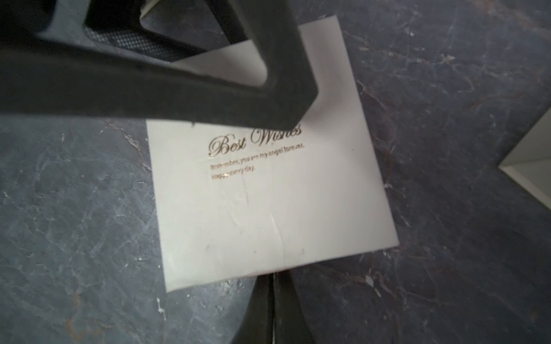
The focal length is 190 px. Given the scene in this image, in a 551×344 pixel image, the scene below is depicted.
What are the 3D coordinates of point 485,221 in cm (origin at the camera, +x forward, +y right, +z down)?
(10.0, 11.2, 2.7)

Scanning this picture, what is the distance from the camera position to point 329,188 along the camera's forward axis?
0.081 meters

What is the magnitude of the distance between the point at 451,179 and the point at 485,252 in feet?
0.122

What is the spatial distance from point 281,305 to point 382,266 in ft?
0.213

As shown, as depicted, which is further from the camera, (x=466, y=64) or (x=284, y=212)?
(x=466, y=64)

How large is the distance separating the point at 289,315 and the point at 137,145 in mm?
127

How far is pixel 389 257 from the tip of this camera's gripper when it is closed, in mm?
63

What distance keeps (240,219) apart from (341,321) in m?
0.077

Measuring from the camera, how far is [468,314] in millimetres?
96

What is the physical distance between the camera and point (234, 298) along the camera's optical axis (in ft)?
0.354

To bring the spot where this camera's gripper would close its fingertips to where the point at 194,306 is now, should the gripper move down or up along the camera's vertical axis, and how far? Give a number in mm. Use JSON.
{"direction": "down", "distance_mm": 24}

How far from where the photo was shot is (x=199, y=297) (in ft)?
0.361

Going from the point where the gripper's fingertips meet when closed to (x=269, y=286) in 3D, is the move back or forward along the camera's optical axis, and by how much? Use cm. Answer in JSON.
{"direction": "back", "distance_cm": 1.7}

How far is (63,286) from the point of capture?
120mm

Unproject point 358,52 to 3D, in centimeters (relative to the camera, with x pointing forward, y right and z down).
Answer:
(11.9, 5.4, -6.5)

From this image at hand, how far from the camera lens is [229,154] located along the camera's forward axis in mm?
85

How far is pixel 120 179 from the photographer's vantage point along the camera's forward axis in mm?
125

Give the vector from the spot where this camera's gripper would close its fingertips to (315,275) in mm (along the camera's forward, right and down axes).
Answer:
(10, 24, 5)

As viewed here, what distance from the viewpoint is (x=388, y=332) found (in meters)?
0.098

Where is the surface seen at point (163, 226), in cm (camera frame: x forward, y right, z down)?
(8.5, -4.7, 2.5)

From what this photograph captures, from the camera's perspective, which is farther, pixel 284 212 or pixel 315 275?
pixel 315 275

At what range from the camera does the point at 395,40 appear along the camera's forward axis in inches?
4.61

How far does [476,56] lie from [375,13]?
6.2cm

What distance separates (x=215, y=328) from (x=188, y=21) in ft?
0.597
